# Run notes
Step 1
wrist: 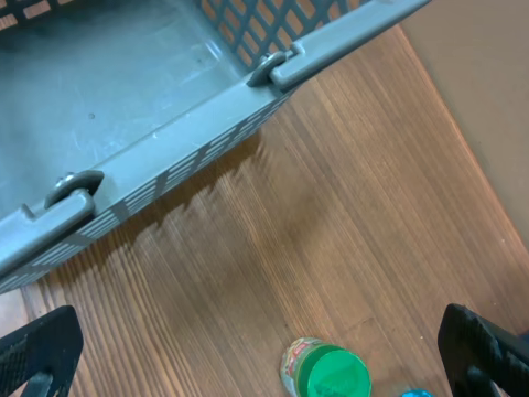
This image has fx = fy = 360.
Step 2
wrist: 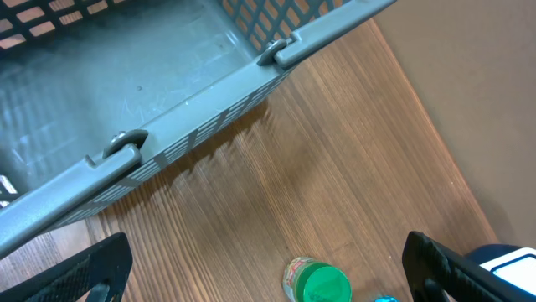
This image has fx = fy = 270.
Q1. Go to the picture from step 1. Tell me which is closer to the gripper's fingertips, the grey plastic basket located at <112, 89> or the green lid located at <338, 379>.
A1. The green lid.

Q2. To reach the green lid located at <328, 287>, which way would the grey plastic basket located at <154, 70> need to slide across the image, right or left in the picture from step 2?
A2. Right.

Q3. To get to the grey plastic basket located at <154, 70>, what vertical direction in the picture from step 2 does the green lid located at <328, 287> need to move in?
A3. Up.

